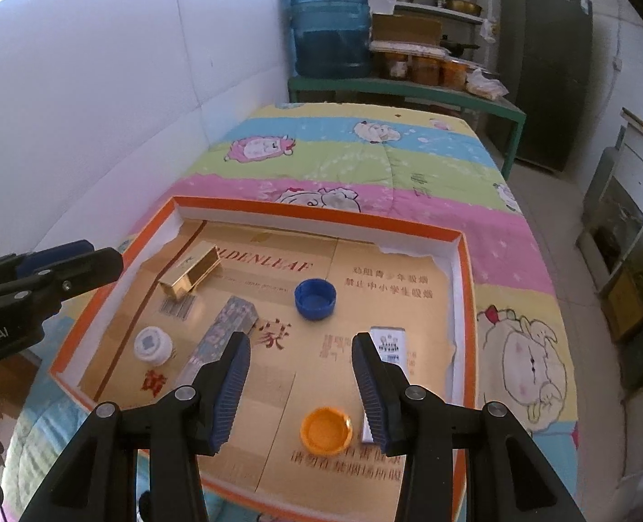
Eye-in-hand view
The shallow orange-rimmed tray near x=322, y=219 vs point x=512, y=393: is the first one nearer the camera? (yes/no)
no
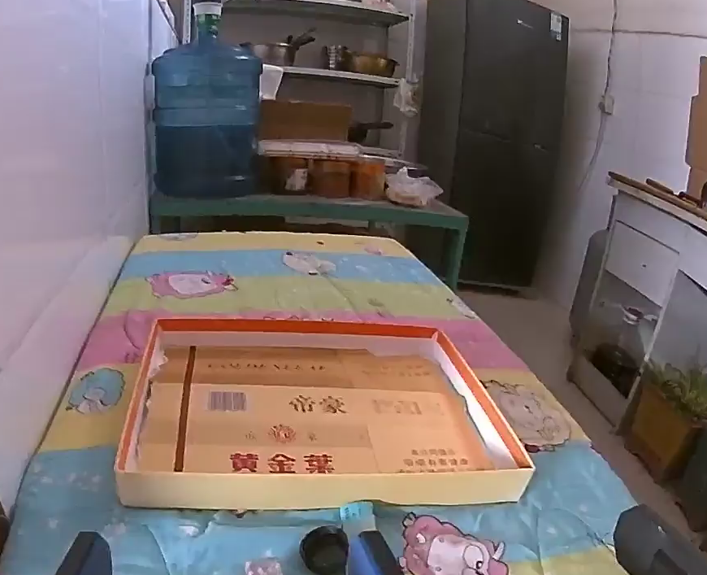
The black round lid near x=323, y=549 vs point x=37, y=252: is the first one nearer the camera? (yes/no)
yes
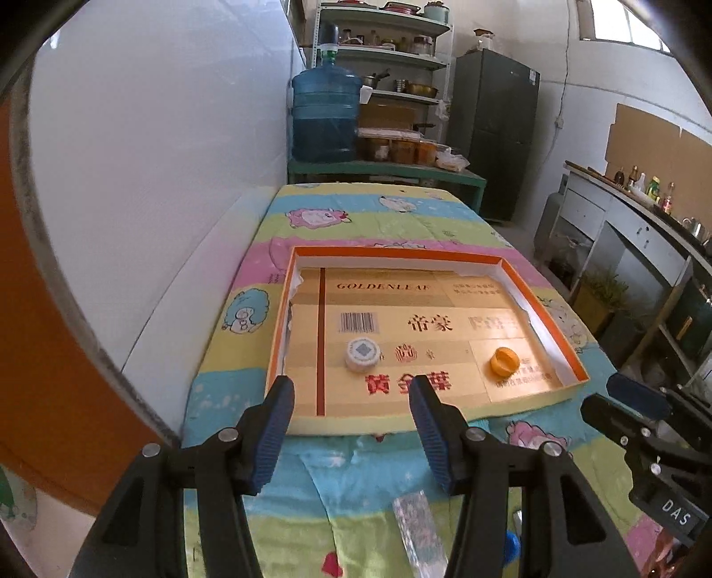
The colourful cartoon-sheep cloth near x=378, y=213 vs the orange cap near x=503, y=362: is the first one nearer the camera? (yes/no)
no
